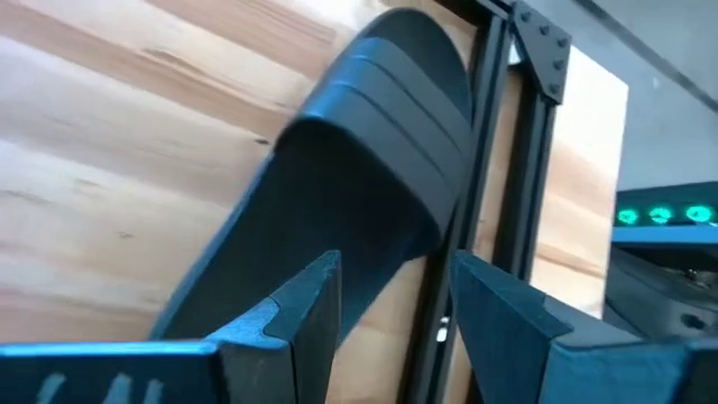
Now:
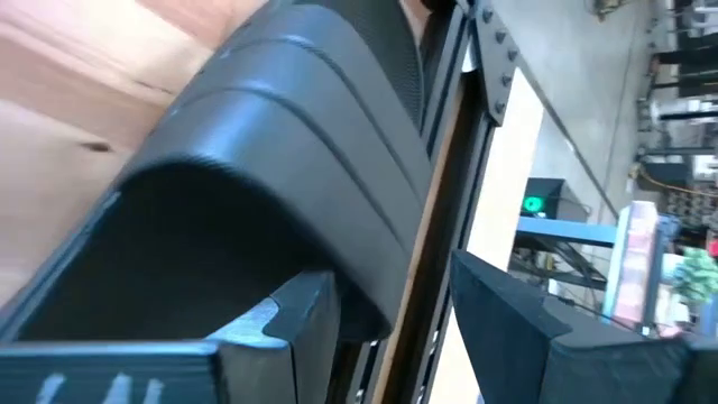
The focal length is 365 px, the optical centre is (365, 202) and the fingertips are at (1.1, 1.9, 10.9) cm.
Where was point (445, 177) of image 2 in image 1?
[513, 159]
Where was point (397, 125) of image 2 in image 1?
[437, 102]
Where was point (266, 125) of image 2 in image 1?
[344, 100]
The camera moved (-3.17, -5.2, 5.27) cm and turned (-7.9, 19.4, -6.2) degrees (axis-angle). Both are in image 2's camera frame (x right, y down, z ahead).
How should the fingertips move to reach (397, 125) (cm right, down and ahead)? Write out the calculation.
Match in image 1: (437, 102)
Lens distortion: small
Corrected for the turn = (437, 102) rotated by (7.9, -19.4, 6.2) degrees = (326, 49)
Parallax in y = 49 − 125 = -76 px
Pixels from centre = 49 − 202 = -153 px
Depth = (focal length × move down − pixels from centre × move ahead) / parallax = (365 × (-5.2) − (-153) × 5.27) / (-76) = (-1898 − (-806.31)) / (-76) = -1091.69 / (-76) = 14.4 cm
Right of the camera = (x − centre x) × depth / focal length = (397 − 365) × 14.4 / 365 = 1.3 cm
Down from the camera = (y − centre y) × depth / focal length = (125 − 202) × 14.4 / 365 = -3.0 cm
Offset = (right, down, depth) − fingertips = (1.3, -3.0, 14.4) − (1.1, 1.9, 10.9) = (0.2, -4.9, 3.5) cm
Between the fingers? no
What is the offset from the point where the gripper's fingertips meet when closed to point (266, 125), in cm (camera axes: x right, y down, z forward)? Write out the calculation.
Match in image 1: (344, 100)
Lens distortion: small
Corrected for the turn = (344, 100) rotated by (7.9, -19.4, 6.2) degrees = (224, 23)
Parallax in y = 23 − 125 = -102 px
Pixels from centre = 23 − 202 = -179 px
Depth = (focal length × move down − pixels from centre × move ahead) / parallax = (365 × (-5.2) − (-179) × 5.27) / (-102) = (-1898 − (-943.33)) / (-102) = -954.67 / (-102) = 9.4 cm
Right of the camera = (x − centre x) × depth / focal length = (266 − 365) × 9.4 / 365 = -2.5 cm
Down from the camera = (y − centre y) × depth / focal length = (125 − 202) × 9.4 / 365 = -2.0 cm
Offset = (right, down, depth) − fingertips = (-2.5, -2.0, 9.4) − (1.1, 1.9, 10.9) = (-3.6, -3.9, -1.5) cm
Between the fingers? no
